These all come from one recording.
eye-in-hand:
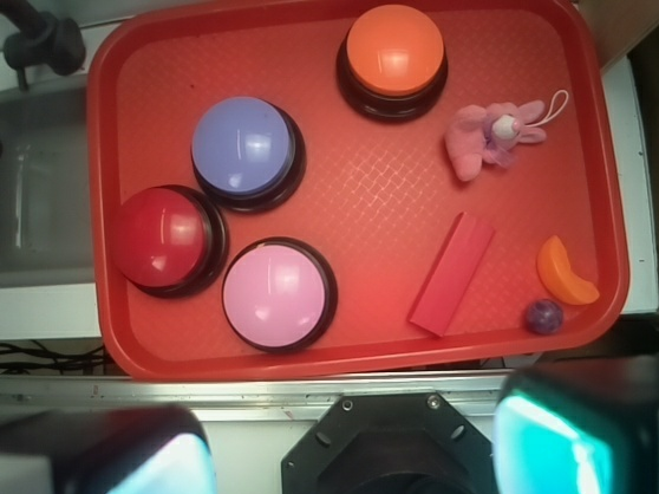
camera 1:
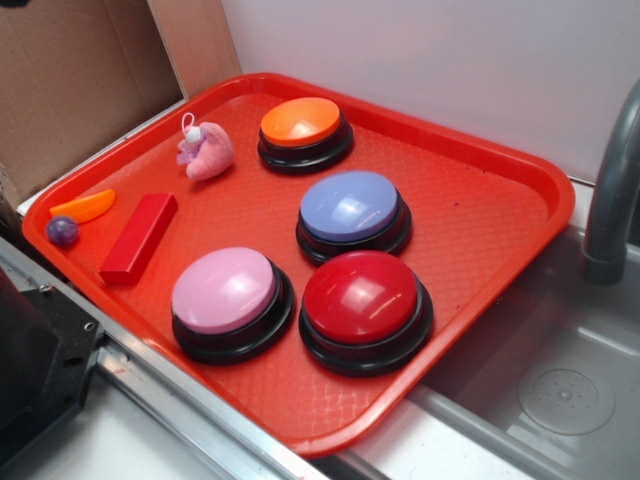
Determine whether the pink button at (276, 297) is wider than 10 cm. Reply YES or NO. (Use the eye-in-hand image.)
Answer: NO
